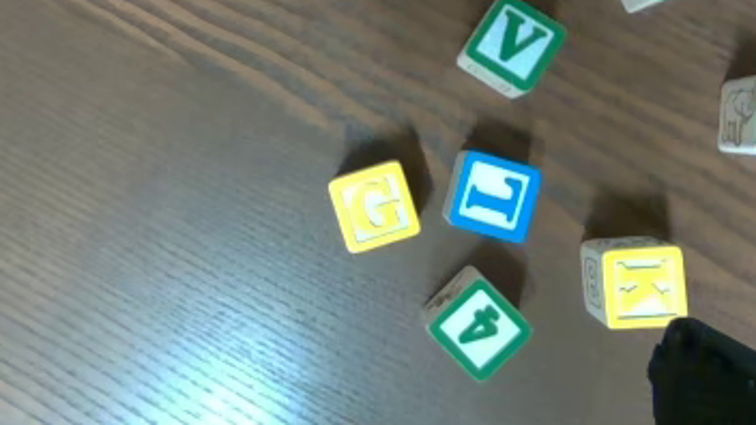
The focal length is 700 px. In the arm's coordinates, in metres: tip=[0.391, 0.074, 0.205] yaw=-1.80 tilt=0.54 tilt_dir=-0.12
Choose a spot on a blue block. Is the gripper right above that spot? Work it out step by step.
Blue block: pixel (492, 192)
Spot straight below the gripper: (338, 235)
Error right in the picture ≈ 0.060 m
Error up in the picture ≈ 0.018 m
Picture right, in the arm's axes = (cos(yaw), sin(yaw)) = (cos(-1.80), sin(-1.80)) = (-0.227, -0.974)
Picture up, in the arm's axes = (-sin(yaw), cos(yaw)) = (0.974, -0.227)
Move = error right * picture right + error up * picture up = 0.060 * (-0.227, -0.974) + 0.018 * (0.974, -0.227) = (0.004, -0.063) m
Target = tip + move = (0.391, 0.074) + (0.004, -0.063) = (0.395, 0.011) m
Distance to move = sqrt(0.004^2 + (-0.063)^2) = 0.063 m
Lined up (within 0.02 m)? 0.063 >= 0.02, so no
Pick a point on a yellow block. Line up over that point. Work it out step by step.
Yellow block: pixel (370, 192)
Spot straight below the gripper: (338, 235)
Error right in the picture ≈ 0.012 m
Error up in the picture ≈ 0.017 m
Picture right, in the arm's axes = (cos(yaw), sin(yaw)) = (cos(-1.80), sin(-1.80)) = (-0.227, -0.974)
Picture up, in the arm's axes = (-sin(yaw), cos(yaw)) = (0.974, -0.227)
Move = error right * picture right + error up * picture up = 0.012 * (-0.227, -0.974) + 0.017 * (0.974, -0.227) = (0.014, -0.016) m
Target = tip + move = (0.391, 0.074) + (0.014, -0.016) = (0.405, 0.058) m
Distance to move = sqrt(0.014^2 + (-0.016)^2) = 0.021 m
Lined up before moving (within 0.02 m)? 0.021 >= 0.02, so no
